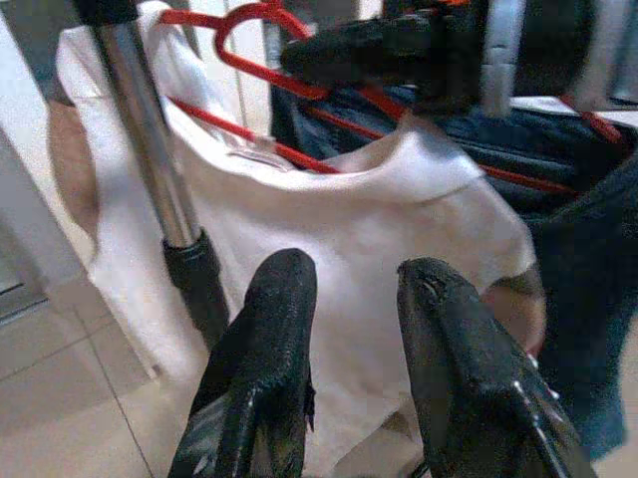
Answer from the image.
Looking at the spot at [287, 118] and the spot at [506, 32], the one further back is the spot at [287, 118].
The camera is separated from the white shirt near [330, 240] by 0.287 meters.
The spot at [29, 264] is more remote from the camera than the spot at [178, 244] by 0.775 meters.
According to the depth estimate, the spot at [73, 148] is 0.291 meters from the camera.
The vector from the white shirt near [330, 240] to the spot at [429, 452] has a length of 0.221 meters.
